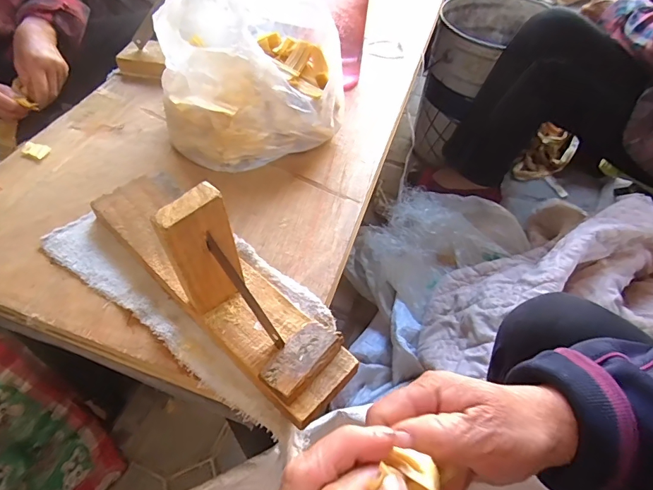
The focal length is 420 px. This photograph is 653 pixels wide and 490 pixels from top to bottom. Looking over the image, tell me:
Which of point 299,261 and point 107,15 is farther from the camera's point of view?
point 107,15

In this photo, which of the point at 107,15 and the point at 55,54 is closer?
the point at 55,54

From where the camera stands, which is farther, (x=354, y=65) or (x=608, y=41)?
(x=608, y=41)

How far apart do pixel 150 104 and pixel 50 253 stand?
24.9 cm

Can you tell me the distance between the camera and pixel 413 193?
962 mm

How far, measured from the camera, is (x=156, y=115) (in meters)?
0.513

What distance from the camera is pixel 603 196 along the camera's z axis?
1167mm

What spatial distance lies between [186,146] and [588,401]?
408 mm

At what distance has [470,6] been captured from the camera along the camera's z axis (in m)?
1.083

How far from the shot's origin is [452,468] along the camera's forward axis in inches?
8.85

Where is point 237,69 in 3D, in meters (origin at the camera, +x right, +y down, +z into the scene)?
(-0.085, -0.166, 0.391)

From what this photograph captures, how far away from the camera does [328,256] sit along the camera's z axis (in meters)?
0.384

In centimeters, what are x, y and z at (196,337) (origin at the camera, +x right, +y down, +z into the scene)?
(-10.0, 7.1, 32.1)

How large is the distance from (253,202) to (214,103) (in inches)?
4.25

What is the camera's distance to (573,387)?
0.866ft

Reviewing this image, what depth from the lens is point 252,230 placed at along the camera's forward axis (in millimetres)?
399

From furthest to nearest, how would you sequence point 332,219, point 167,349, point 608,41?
point 608,41
point 332,219
point 167,349

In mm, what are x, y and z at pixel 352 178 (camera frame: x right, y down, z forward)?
(27, -72, 456)

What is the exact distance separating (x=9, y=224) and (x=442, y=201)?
79.4 cm

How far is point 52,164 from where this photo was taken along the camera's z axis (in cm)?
44.5

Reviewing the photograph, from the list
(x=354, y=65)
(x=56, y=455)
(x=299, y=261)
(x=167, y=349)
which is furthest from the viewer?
(x=56, y=455)

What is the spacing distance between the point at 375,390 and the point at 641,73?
70.8cm

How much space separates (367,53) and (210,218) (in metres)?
0.488
